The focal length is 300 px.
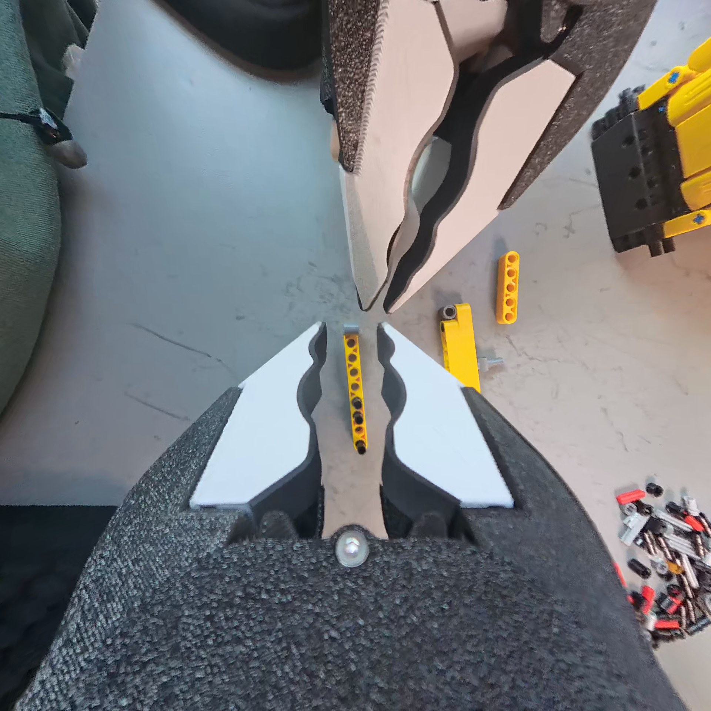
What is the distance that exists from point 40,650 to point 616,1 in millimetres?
333

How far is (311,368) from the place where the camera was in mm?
102

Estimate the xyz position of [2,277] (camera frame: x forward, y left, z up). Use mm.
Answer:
(122, 145, 32)

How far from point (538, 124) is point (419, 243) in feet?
0.174

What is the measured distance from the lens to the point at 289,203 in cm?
16.2

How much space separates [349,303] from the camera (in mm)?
168

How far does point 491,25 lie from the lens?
0.094m

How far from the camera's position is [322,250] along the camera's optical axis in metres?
0.165

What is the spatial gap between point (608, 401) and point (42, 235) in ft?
1.013

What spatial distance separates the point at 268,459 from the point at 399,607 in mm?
40

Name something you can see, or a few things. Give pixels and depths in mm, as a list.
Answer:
- grey pin [351, 329]: 161 mm
- long thin yellow beam [354, 384]: 164 mm
- short yellow beam [507, 286]: 170 mm
- yellow two-beam assembly [460, 346]: 166 mm

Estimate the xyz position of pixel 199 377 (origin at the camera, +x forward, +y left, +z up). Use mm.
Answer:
(164, 85, -12)

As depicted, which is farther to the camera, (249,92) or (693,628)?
(693,628)

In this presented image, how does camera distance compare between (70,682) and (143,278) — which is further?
(143,278)

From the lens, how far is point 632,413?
0.183 metres

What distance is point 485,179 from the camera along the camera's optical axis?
108 mm

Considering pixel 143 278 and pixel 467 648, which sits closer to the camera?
pixel 467 648

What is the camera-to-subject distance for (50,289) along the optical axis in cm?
15.6
